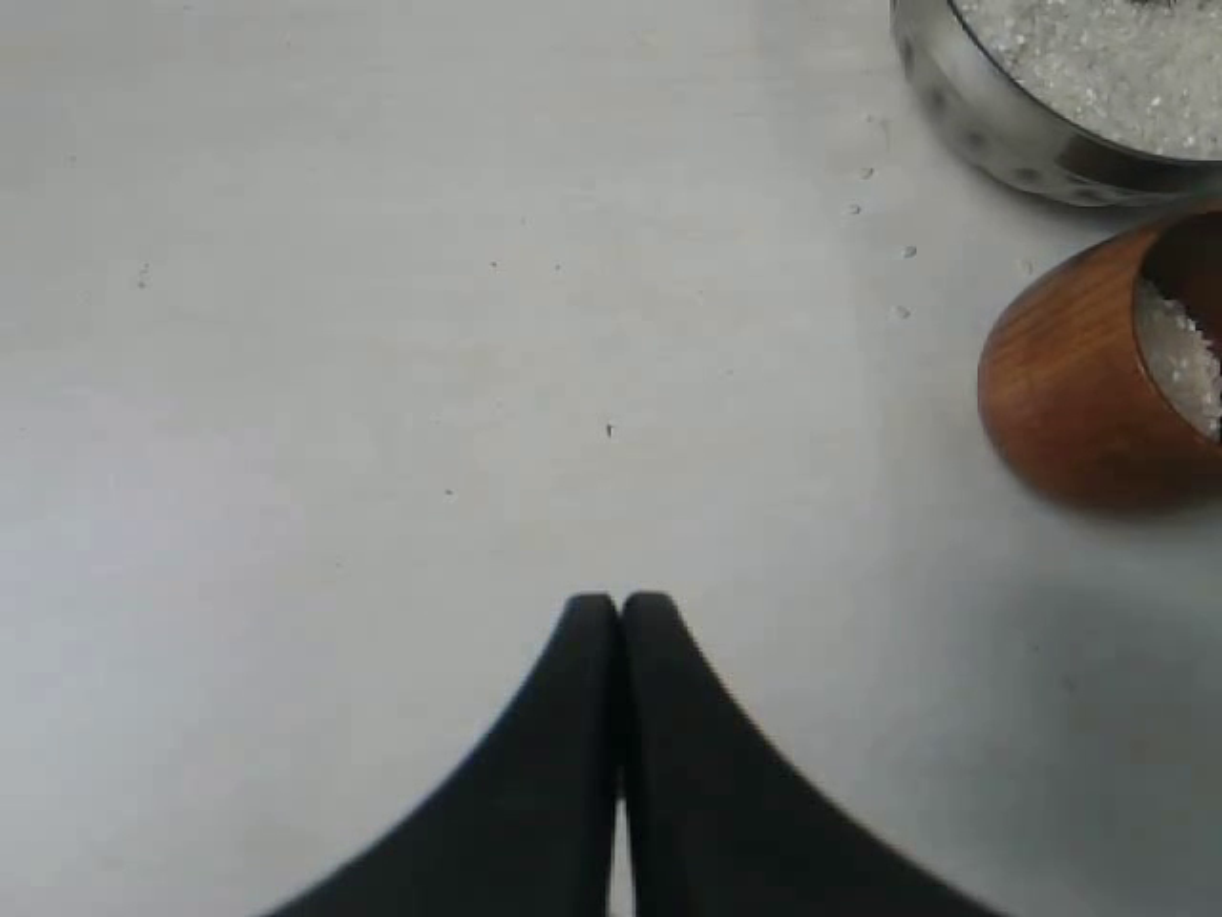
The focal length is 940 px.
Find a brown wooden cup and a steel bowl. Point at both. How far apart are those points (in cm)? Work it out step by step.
Brown wooden cup: pixel (1075, 415), depth ≈ 23.4 cm
Steel bowl: pixel (986, 115), depth ≈ 26.0 cm
Gap in the image plane ≈ 8.3 cm
Depth gap = 26.0 − 23.4 = 2.6 cm
Total distance = √(gap in the image plane² + depth gap²) = √(8.3² + 2.6²) = 8.7 cm
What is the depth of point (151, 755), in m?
0.239
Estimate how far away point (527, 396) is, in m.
0.275
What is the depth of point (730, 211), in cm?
29.8
